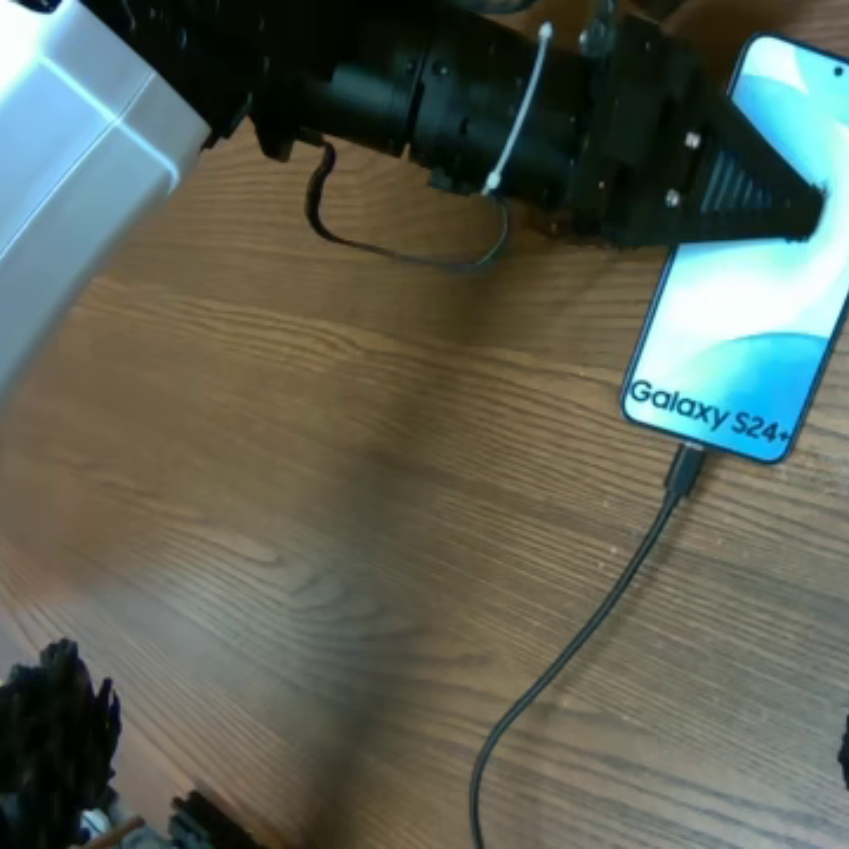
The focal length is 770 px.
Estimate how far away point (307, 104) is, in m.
0.25
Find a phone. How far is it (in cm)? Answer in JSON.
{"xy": [751, 303], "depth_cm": 32.5}
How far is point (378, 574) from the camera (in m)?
0.47
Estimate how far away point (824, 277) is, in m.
0.31
